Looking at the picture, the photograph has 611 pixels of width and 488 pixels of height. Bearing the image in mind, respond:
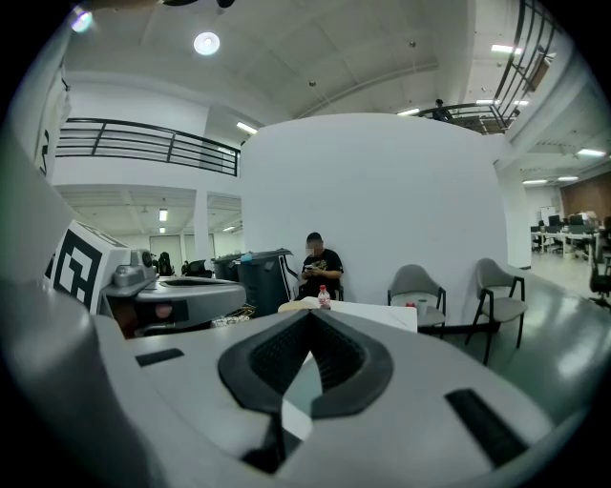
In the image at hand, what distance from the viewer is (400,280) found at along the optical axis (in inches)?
48.48

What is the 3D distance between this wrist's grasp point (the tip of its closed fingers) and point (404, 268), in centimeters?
151.5

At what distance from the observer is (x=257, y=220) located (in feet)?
8.331

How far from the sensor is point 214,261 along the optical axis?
79.43 inches

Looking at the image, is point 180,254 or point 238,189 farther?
point 180,254

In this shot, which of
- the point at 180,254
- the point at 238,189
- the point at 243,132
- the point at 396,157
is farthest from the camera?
the point at 180,254

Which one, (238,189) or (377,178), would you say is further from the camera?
(238,189)

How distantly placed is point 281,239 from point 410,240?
5.612ft

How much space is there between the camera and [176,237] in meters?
5.394

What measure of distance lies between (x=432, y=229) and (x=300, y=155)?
1.905 meters

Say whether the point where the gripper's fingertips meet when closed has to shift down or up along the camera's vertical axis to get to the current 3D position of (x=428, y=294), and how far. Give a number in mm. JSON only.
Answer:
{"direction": "down", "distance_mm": 459}

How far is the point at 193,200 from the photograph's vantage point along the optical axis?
101.80 inches

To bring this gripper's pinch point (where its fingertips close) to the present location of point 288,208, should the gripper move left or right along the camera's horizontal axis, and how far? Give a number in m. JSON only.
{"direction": "left", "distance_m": 0.287}

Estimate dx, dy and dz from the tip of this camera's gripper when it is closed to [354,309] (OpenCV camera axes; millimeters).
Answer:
(252, 308, 606)

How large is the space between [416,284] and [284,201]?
6.459 ft

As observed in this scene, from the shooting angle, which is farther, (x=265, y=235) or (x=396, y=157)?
(x=265, y=235)

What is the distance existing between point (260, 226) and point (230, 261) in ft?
2.817

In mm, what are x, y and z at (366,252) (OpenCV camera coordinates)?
(621, 110, 1499)

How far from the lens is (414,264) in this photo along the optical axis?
1224 mm

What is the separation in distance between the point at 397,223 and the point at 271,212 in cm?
182.5

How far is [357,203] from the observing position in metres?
1.521

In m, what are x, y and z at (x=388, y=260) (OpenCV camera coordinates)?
(0.817, 0.194, 1.374)

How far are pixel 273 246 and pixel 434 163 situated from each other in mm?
2364

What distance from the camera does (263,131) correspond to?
2.394 m

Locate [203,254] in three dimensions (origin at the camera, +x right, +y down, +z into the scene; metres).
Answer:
(-1.903, 0.237, 2.281)

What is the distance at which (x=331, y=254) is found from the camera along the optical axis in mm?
1636

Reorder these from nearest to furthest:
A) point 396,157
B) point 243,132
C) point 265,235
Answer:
1. point 396,157
2. point 265,235
3. point 243,132
